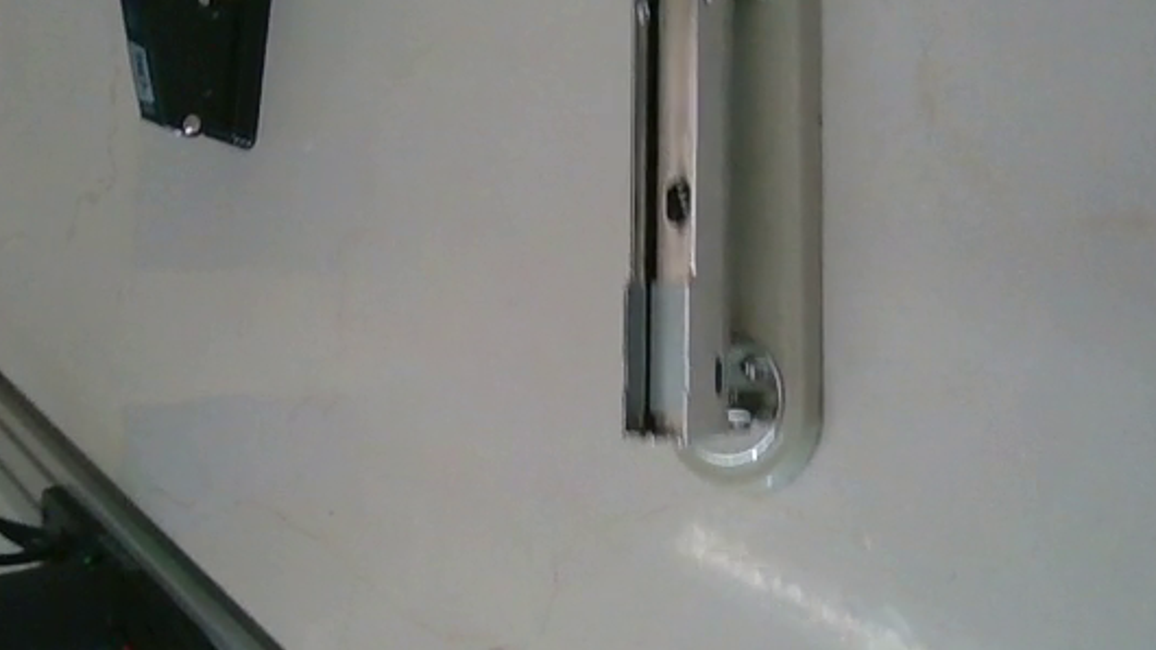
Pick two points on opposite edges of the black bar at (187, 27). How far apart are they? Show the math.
Real size ~ 4.7 cm
Edges: (125, 27), (267, 27)
Apparent size = 267 - 125 = 142 px
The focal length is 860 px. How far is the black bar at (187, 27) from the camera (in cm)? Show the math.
Distance from the camera = focal length * real size / apparent size = 860 * 4.7 / 142 = 28.5 cm
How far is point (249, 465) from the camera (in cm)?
35.3
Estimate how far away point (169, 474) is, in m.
0.406
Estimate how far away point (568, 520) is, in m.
0.235
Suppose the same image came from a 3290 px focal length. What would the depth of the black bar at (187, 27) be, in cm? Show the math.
Distance from the camera = focal length * real size / apparent size = 3290 * 4.7 / 142 = 108.9 cm
